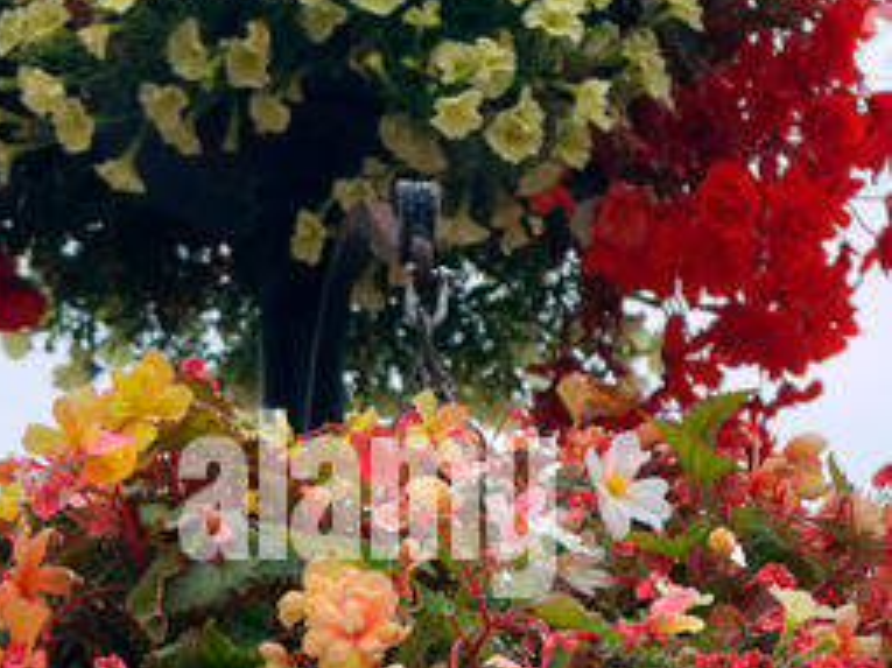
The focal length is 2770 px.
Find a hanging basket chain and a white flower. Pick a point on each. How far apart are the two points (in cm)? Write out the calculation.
Hanging basket chain: pixel (425, 281), depth: about 165.9 cm
White flower: pixel (627, 487), depth: about 150.1 cm
Difference across the image: about 16.6 cm
Depth difference = 165.9 - 150.1 = 15.8 cm
Distance = sqrt(difference across the image^2 + depth difference^2) = sqrt(16.6^2 + 15.8^2) = 22.9 cm
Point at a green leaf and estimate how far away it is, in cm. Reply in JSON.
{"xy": [218, 585], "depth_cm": 140.4}
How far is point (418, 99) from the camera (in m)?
1.966
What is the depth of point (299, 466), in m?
1.497
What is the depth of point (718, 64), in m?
2.221
